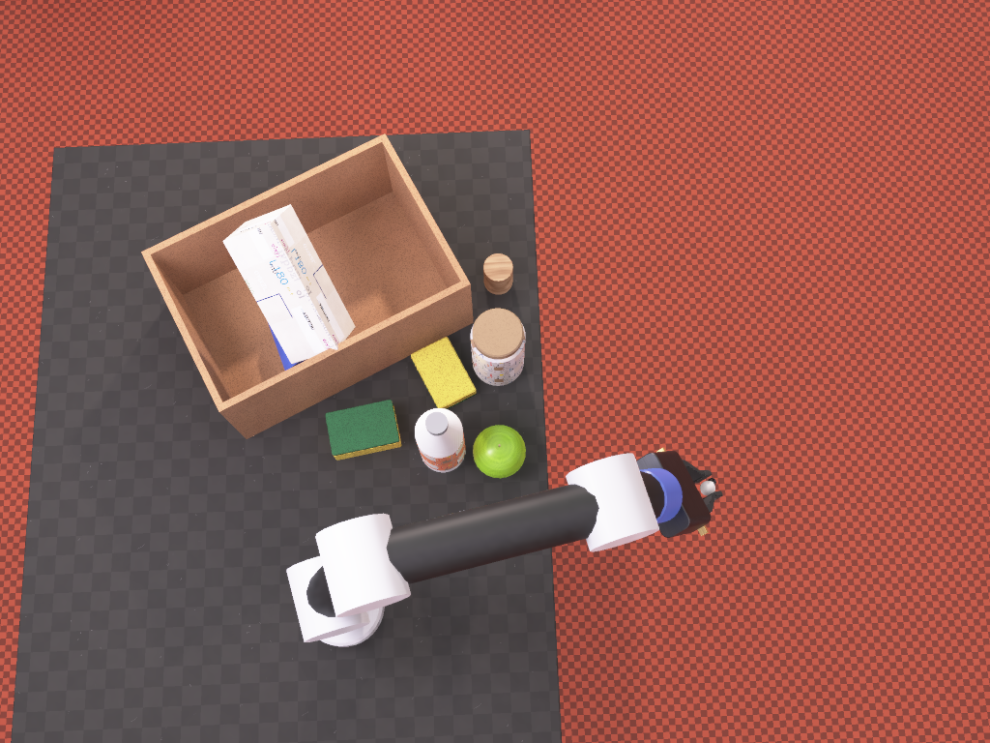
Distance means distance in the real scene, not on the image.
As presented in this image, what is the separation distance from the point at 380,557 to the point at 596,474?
0.874 ft

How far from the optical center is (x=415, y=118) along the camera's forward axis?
109.64 inches

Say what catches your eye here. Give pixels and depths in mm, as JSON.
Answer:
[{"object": "cylinder", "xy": [498, 274], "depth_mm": 1688}, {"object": "jar", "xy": [498, 346], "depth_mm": 1565}]

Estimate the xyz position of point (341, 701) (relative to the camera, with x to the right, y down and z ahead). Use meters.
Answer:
(-0.213, 0.458, 1.582)

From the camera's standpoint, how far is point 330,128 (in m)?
2.779

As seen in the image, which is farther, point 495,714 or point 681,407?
point 681,407

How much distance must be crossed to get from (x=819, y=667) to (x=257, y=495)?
4.484 ft

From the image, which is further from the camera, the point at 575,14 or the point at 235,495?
the point at 575,14

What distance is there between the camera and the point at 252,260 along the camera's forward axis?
150.6cm

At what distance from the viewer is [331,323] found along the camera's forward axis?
1.543 meters

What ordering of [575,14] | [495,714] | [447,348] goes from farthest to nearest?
[575,14], [447,348], [495,714]

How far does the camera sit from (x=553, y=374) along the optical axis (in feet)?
8.553

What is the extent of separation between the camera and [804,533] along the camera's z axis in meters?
2.506

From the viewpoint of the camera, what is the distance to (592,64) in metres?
2.823

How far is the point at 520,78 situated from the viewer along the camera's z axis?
9.228ft

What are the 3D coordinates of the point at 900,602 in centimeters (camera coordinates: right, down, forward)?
(87.7, 49.9, 246.5)

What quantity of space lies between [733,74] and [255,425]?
1.700 meters

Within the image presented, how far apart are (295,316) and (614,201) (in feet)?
4.441
